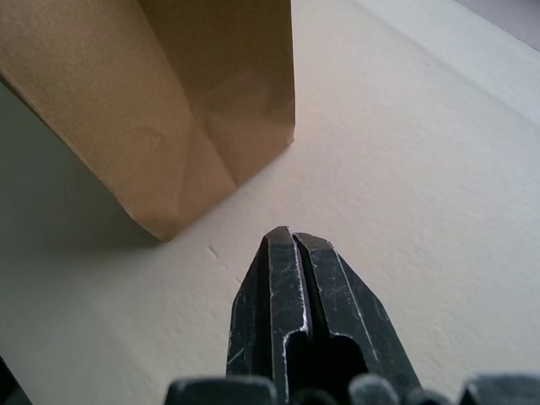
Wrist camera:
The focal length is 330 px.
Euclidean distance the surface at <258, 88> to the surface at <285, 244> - 8.0 centimeters
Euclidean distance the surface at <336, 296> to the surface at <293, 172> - 12.5 centimeters
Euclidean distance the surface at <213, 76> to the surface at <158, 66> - 1.9 centimeters
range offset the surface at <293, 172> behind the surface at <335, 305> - 12.2 centimeters
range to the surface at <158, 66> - 11.0 centimeters
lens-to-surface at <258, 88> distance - 13.6 centimeters
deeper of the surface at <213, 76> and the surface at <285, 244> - The surface at <213, 76>
